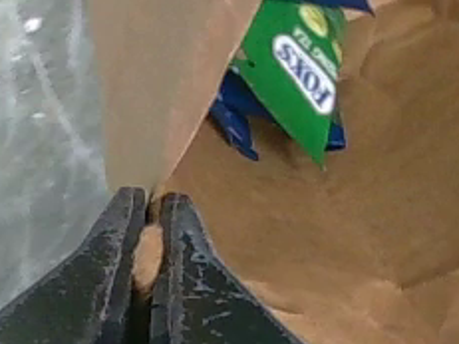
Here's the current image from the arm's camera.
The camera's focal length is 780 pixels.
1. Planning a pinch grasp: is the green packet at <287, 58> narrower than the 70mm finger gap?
yes
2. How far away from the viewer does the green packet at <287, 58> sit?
11.9in
